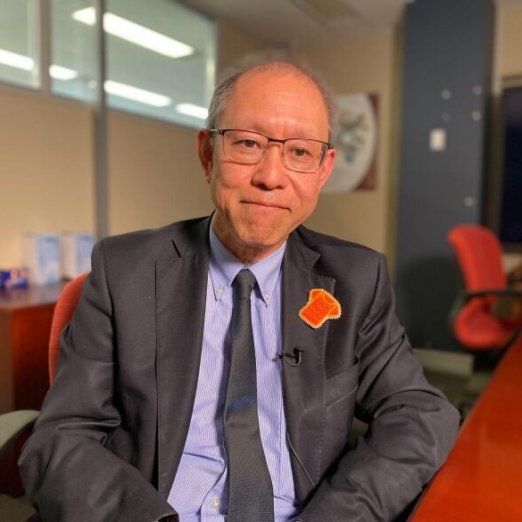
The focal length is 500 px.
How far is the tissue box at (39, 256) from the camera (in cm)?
245.9
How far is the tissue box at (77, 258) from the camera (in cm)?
260.9
